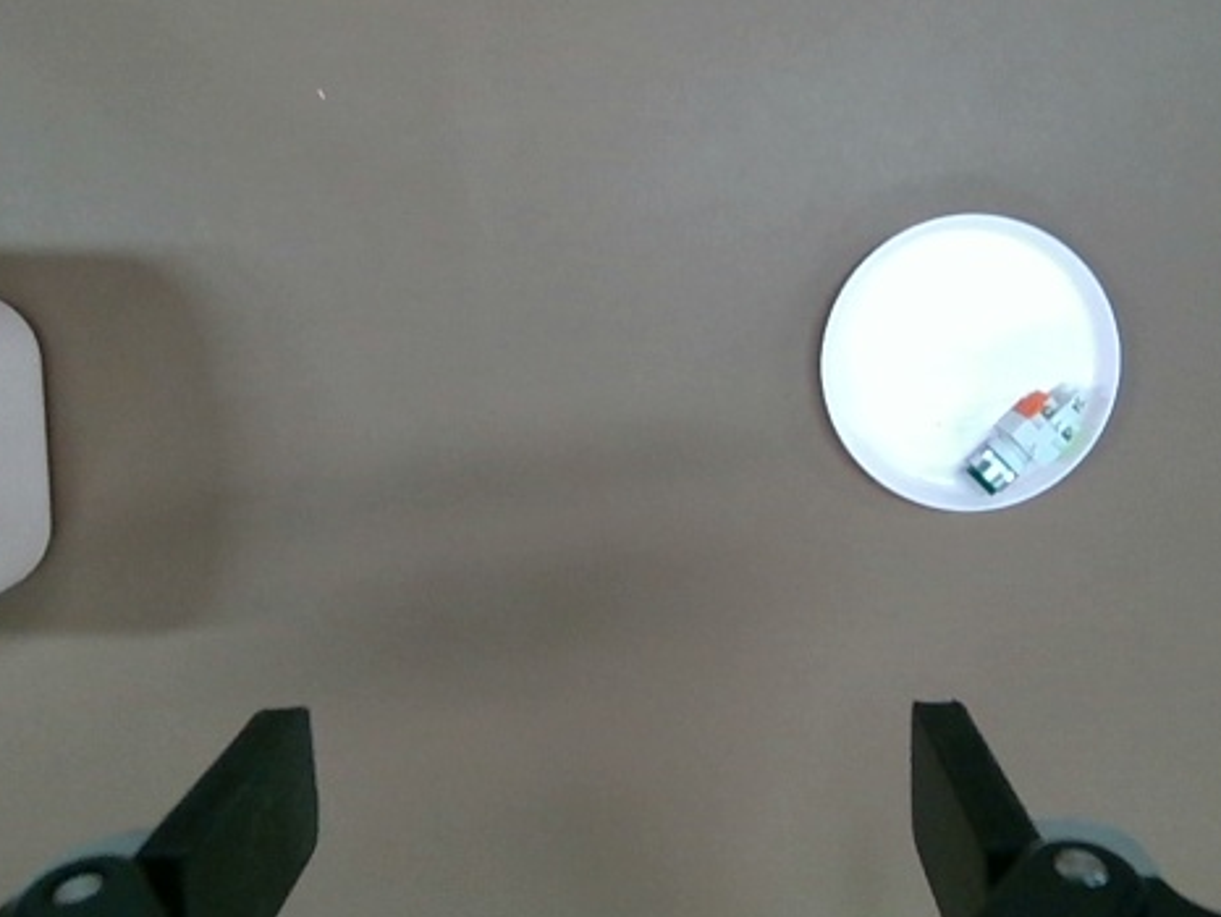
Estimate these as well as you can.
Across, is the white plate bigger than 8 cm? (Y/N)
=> Y
